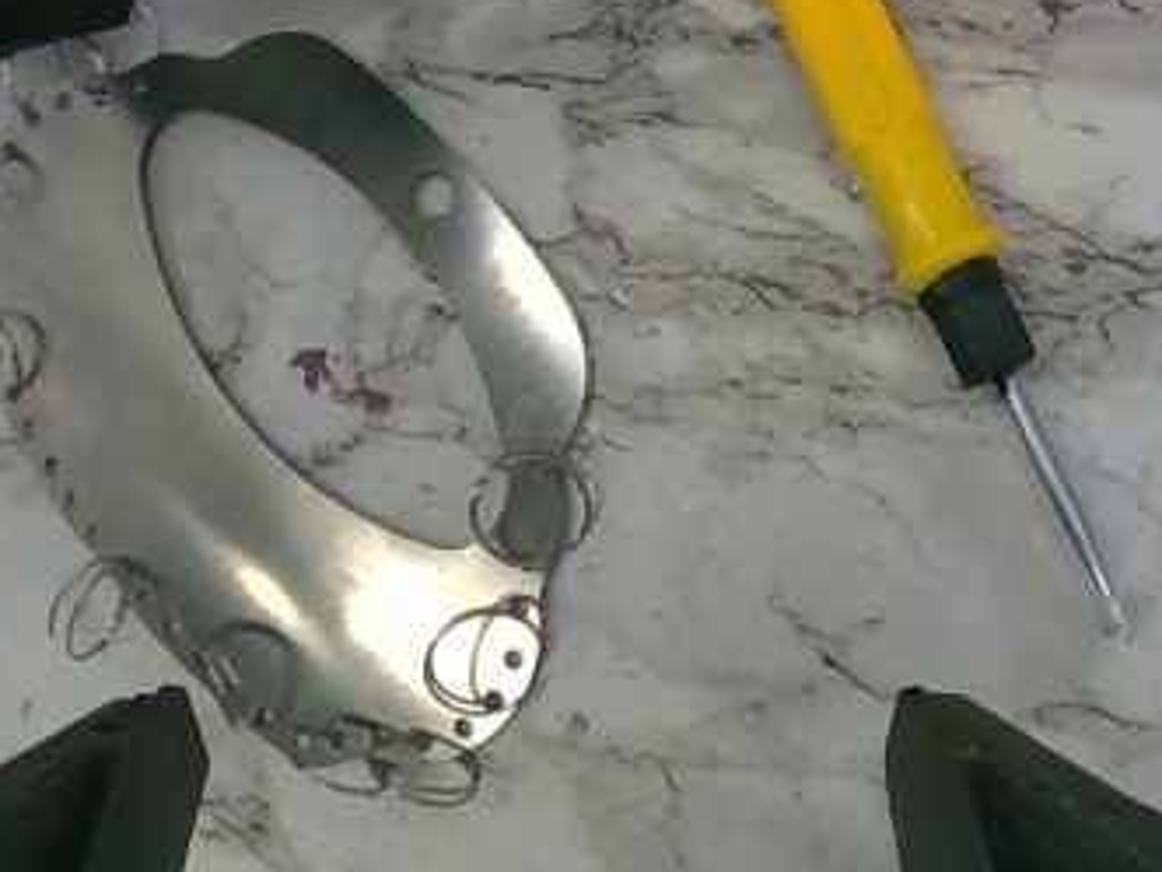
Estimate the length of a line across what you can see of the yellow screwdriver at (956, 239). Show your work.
Physical size ≈ 1.6 cm
Opposite edges: (902, 267), (986, 225)
Size in the image = sqrt((986 - 902)^2 + (267 - 225)^2) = 94 px
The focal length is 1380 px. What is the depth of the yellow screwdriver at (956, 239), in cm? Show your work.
Depth = focal length * physical size / size in the image = 1380 * 1.6 / 94 = 23.5 cm
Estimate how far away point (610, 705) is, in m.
0.265
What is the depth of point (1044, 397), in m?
0.237
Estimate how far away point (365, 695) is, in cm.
28.3
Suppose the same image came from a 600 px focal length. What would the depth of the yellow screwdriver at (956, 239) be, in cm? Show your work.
Depth = focal length * physical size / size in the image = 600 * 1.6 / 94 = 10.2 cm
